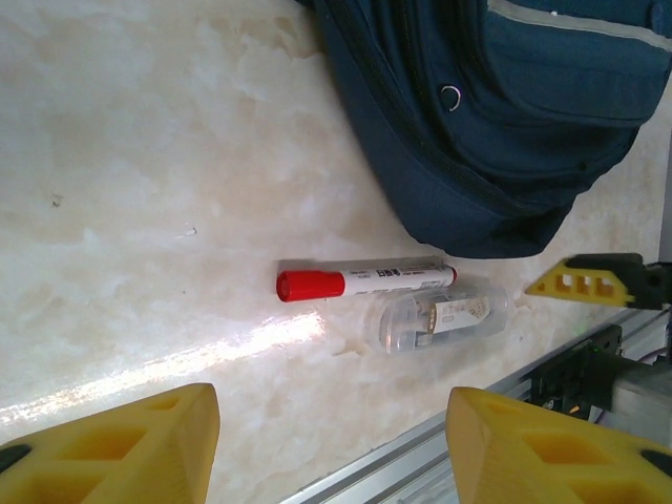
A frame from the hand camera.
- Work out how far point <107, 189> is from the camera's viewpoint.
- 18.1 centimeters.
- Is point <45, 62> or point <364, 452> the nearer one?
- Point <45, 62>.
- Report the depth value at point <463, 152>.
- 22.5 centimeters.
- How far from the camera would you say point <530, 141> is?
- 25.0 centimeters.
- What's the range from the camera to point <280, 393>?
- 24.7 centimeters.
- What's the distance from my viewpoint to point <376, 19>?
- 20.4 centimeters.
